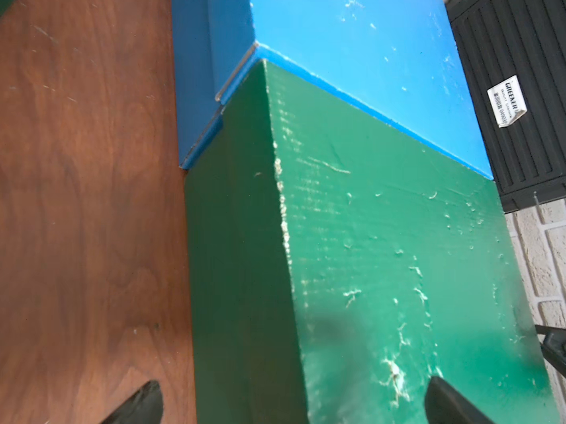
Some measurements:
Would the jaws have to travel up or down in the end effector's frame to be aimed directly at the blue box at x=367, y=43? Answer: Up.
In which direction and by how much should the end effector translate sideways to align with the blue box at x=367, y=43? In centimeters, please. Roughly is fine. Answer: Right by 5 centimeters.
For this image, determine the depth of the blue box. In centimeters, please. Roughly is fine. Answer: 19 centimeters.
